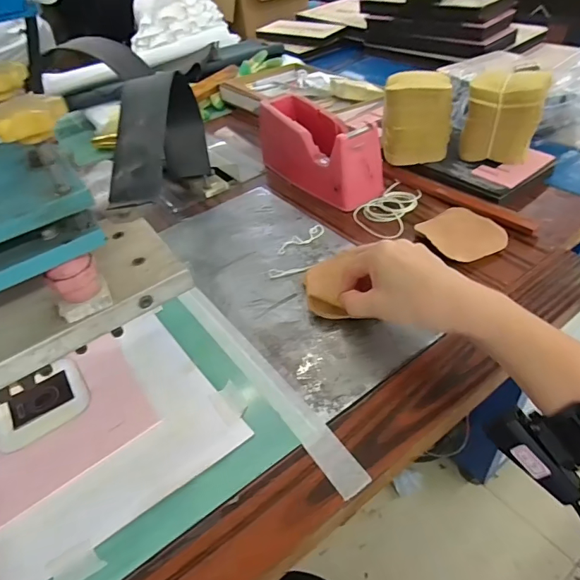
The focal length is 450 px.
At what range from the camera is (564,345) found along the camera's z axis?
0.970ft

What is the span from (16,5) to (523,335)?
52.0 cm

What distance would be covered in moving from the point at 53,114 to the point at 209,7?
183.3 centimetres

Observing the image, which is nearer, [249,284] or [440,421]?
[440,421]

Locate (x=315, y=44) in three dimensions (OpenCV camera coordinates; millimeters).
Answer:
(59, -563, 1020)

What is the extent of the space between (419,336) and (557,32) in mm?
1974

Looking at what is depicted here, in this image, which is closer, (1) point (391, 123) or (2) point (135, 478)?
(2) point (135, 478)

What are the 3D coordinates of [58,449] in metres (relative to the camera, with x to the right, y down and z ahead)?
(-0.187, 0.129, 0.361)

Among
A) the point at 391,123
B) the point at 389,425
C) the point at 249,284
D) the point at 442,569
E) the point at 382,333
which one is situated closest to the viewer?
the point at 389,425

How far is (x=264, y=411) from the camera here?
365 mm

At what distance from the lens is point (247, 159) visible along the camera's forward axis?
706 mm

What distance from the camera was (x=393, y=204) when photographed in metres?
0.559

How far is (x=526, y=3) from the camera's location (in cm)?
183.0

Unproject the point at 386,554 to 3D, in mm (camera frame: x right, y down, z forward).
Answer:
(206, 568, 954)

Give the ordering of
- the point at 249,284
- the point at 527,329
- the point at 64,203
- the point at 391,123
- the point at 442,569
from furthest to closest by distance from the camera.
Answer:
the point at 442,569 > the point at 391,123 > the point at 249,284 > the point at 527,329 > the point at 64,203

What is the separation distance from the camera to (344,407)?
1.184ft

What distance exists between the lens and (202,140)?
24.54 inches

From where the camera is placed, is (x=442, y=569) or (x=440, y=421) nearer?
(x=440, y=421)

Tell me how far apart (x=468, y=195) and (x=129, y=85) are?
1.396 feet

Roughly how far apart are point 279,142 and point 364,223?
0.178 meters

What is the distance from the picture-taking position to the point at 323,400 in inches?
14.45

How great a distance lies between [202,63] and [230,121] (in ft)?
0.459

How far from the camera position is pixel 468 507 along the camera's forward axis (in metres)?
0.993
